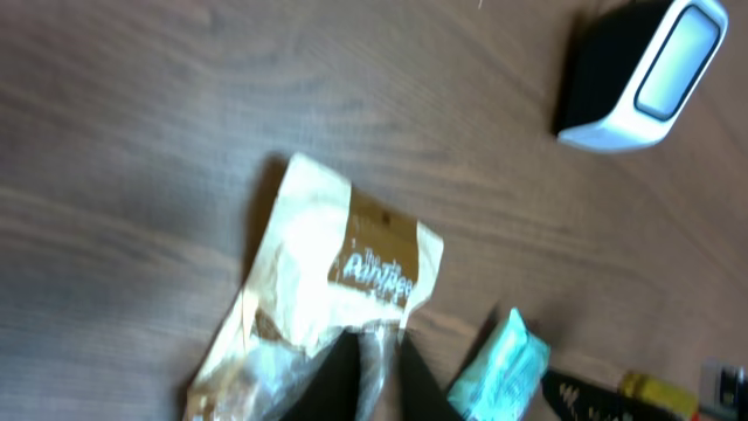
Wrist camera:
the teal wrapper at (492, 392) forward separation from fingertips along the approach axis = 154 mm
left or right from the fingertips to the teal wrapper at (492, 392) = right
